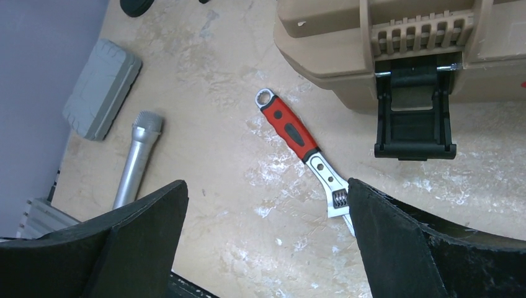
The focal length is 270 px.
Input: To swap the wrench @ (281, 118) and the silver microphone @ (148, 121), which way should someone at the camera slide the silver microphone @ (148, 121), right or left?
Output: Right
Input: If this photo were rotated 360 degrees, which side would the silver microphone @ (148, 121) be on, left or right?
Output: Left
